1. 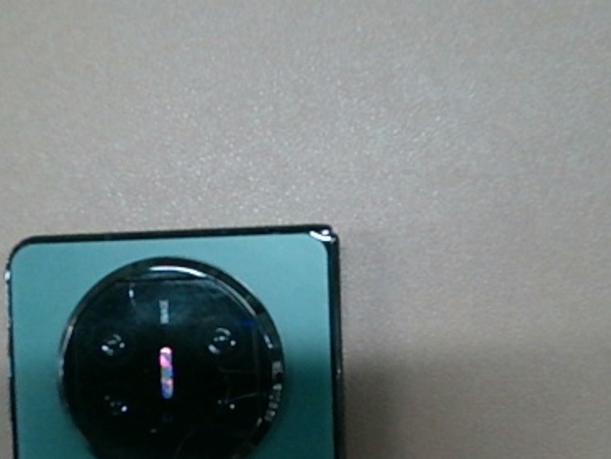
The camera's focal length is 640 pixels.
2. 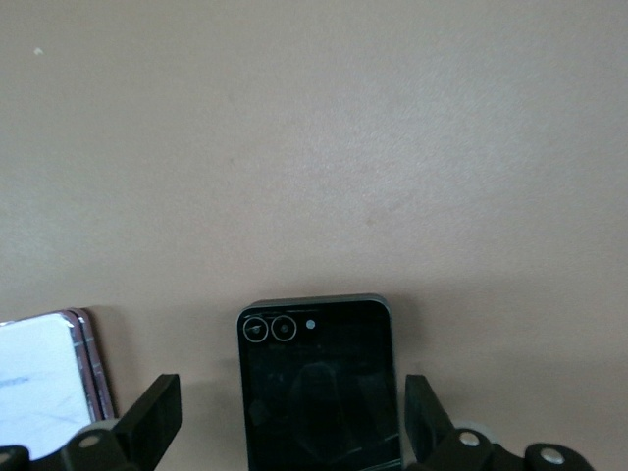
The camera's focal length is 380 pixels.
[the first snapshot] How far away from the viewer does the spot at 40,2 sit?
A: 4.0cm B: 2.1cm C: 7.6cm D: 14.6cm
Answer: D
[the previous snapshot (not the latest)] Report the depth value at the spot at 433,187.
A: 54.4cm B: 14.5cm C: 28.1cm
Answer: B
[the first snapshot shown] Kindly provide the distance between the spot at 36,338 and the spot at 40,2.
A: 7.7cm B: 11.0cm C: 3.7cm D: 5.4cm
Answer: A
